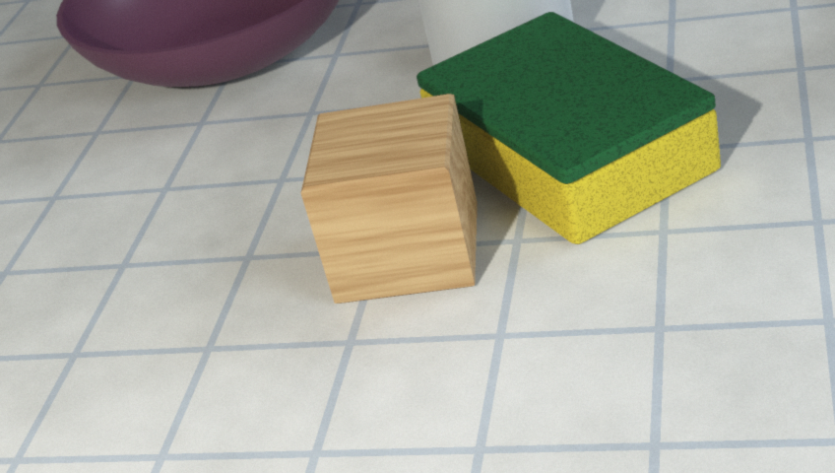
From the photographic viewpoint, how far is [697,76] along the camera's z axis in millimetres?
574

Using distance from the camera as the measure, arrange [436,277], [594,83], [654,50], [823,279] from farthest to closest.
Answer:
1. [654,50]
2. [594,83]
3. [436,277]
4. [823,279]

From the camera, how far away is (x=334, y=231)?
18.68 inches

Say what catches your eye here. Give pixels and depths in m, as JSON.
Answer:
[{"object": "sponge", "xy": [576, 124], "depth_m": 0.498}]

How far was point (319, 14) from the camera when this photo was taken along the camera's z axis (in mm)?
633

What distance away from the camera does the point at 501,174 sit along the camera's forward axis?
52.1 cm

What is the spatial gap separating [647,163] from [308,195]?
12.5 centimetres

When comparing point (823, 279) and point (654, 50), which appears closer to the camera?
point (823, 279)

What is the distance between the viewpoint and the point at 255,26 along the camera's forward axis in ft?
1.995

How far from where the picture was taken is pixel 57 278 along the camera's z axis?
54.8cm

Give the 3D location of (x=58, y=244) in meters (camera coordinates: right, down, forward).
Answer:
(-0.152, 0.004, 0.569)

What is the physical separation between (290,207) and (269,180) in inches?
1.03

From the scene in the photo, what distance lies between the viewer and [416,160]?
465 mm

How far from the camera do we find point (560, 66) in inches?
21.07

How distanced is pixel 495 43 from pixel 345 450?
0.675ft

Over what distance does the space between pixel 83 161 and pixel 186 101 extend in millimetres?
59

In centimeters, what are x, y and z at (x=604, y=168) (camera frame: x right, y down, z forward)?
(6.7, -2.5, 48.3)

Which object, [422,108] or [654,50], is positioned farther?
[654,50]
